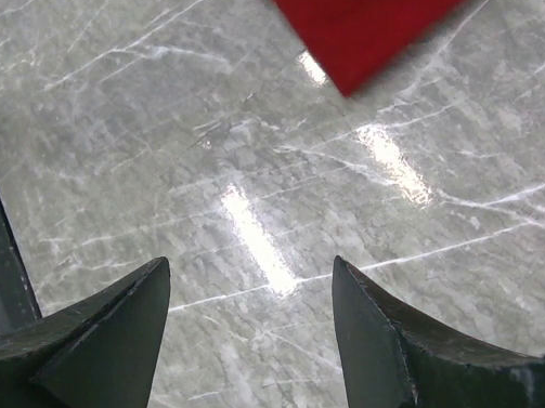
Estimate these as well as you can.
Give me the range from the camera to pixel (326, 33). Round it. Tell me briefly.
36 cm from the camera.
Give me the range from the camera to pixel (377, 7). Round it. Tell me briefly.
34 cm from the camera.
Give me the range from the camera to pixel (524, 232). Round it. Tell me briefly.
28 cm from the camera.
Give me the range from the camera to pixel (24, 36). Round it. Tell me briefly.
53 cm from the camera.
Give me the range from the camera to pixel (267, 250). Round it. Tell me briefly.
35 cm from the camera.
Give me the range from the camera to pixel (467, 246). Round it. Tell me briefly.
29 cm from the camera.
